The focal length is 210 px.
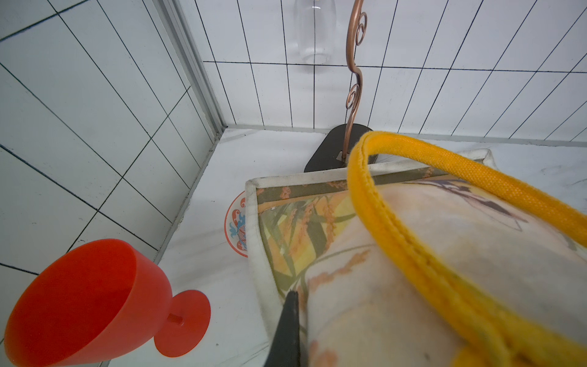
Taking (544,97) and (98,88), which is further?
(544,97)

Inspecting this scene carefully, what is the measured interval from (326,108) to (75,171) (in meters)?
0.428

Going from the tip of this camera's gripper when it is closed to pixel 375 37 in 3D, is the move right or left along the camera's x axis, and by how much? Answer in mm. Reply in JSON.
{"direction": "right", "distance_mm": 127}

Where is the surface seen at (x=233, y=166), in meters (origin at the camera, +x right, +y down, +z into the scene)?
(-0.151, -0.036, 0.439)

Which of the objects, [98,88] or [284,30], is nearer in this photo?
[98,88]

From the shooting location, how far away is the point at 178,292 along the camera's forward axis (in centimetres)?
30.1

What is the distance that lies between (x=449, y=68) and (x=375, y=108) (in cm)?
14.4

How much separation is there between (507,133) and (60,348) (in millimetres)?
768

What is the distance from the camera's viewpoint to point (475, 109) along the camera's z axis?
0.441m

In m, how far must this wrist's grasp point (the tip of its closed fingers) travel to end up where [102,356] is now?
0.166

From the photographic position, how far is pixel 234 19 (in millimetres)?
368

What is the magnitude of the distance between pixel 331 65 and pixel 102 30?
1.149ft

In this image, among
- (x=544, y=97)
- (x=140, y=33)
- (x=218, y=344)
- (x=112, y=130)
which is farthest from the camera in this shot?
(x=544, y=97)

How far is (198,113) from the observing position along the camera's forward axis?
0.471 metres

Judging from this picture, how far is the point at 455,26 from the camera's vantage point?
0.341m

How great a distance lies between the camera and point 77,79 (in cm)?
24.6

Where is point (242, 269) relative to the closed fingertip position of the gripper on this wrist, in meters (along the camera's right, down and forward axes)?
(-0.095, 0.072, 0.222)

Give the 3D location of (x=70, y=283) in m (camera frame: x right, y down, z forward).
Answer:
(-0.202, 0.080, 0.178)

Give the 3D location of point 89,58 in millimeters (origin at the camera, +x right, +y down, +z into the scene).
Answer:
(-269, -148, 257)

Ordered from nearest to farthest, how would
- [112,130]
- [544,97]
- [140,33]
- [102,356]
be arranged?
[102,356]
[112,130]
[140,33]
[544,97]

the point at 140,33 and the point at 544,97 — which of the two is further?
the point at 544,97

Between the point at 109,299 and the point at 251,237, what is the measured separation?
0.171 meters

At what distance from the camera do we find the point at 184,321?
277mm

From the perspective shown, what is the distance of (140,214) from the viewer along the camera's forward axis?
34.0 cm

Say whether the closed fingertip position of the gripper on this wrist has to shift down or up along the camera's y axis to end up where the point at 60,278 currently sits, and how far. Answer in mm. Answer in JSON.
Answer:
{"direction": "down", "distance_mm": 22}

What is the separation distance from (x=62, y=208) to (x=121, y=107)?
0.479 feet

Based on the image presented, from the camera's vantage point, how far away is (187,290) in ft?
0.986
